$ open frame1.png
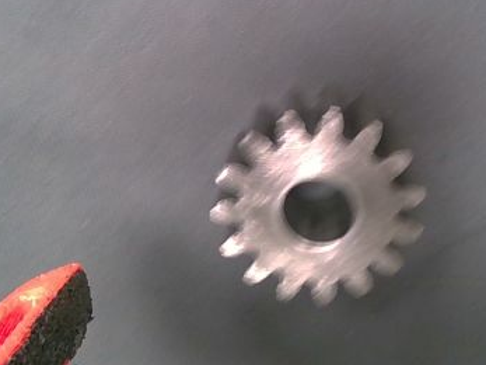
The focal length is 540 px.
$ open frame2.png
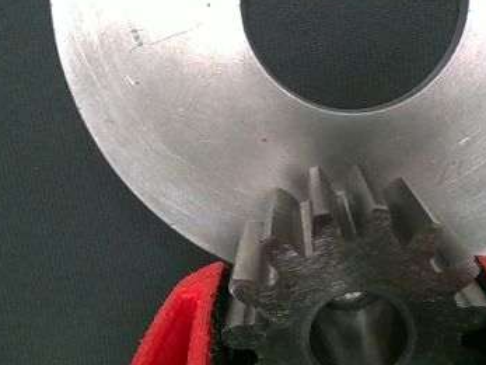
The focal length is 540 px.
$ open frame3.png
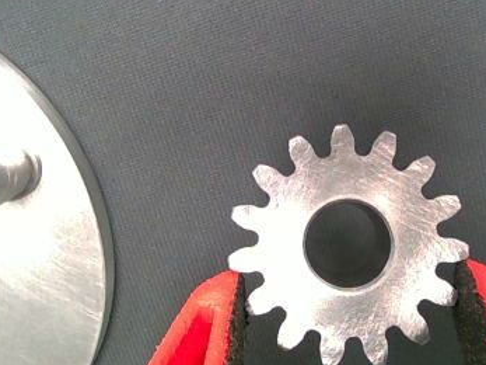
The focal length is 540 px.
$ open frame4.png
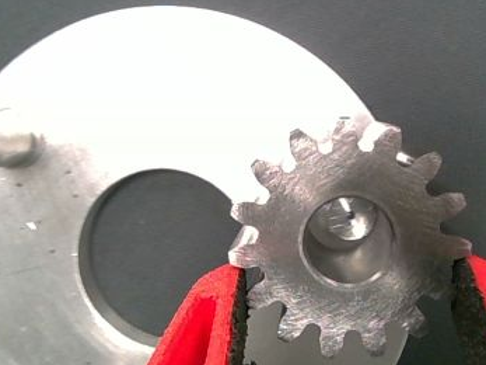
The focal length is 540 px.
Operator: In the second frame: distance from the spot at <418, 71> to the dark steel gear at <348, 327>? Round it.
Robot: The dark steel gear at <348, 327> lies at a distance from the spot at <418, 71> of about 6 cm.
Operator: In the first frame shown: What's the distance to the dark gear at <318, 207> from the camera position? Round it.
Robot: The dark gear at <318, 207> has a depth from the camera of 13 cm.
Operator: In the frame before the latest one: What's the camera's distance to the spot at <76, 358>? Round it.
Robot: From the lens, the spot at <76, 358> is about 15 cm away.
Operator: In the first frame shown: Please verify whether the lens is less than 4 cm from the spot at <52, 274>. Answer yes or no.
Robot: no
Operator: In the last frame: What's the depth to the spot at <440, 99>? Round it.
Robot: The spot at <440, 99> sits 14 cm from the camera.
